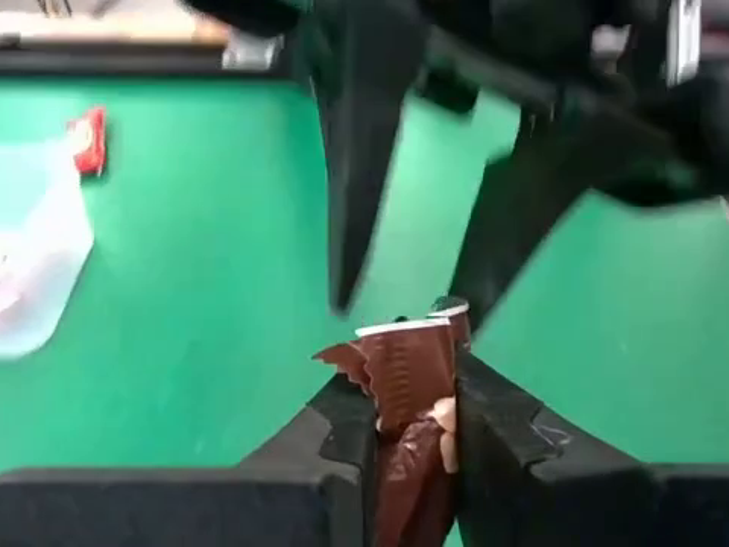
1. Which lies at the greater depth: the brown bar at <404, 379> or pixel <448, 204>? Tell me briefly.
Pixel <448, 204>, by depth.
2. Camera distance of pixel <564, 26>? Report lengths in cm. Roughly is fine. Tell me briefly.
13 centimeters.
3. I want to know how far pixel <550, 347> is from the camera. Report lengths in cm. Roughly is fine. Tell me briefly.
Close to 29 centimeters.
4. Guess how far pixel <386, 298> is from the lens. Report lengths in cm. Roughly is fine. Tell me briefly.
Depth: 31 centimeters.
5. Pixel <518, 91> — depth? Report lengths in cm. Roughly is fine. Tell me briefly.
Its depth is about 13 centimeters.
